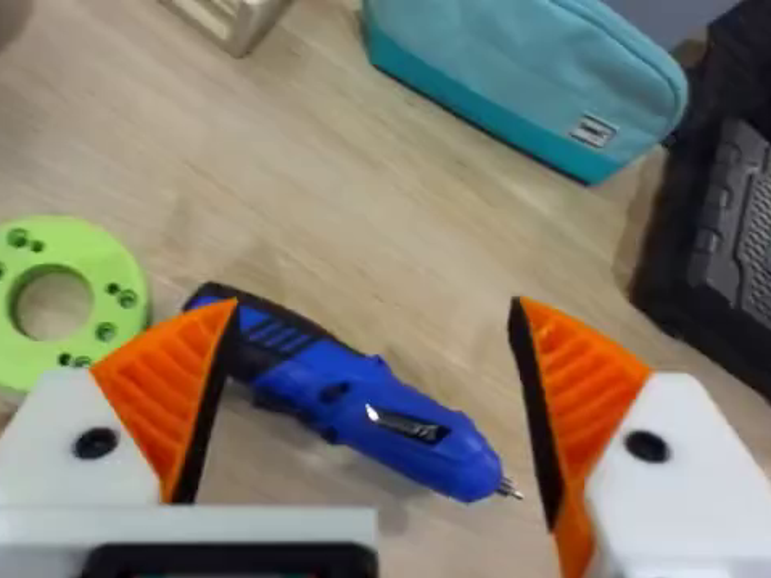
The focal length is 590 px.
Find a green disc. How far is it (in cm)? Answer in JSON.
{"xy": [42, 243], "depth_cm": 28.6}
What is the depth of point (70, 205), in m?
0.31
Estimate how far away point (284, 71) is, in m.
0.38
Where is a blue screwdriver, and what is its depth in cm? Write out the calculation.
Position in the image: (317, 380)
Edge pixels: (331, 443), (377, 356)
Size in pixels = √((377 - 331)² + (443 - 356)²) = 98 px
Actual size ≈ 5.3 cm
Depth = focal length · actual size / size in pixels = 590 · 5.3 / 98 = 31.9 cm
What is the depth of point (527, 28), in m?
0.36
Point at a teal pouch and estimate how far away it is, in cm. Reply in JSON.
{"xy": [540, 66], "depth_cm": 38.0}
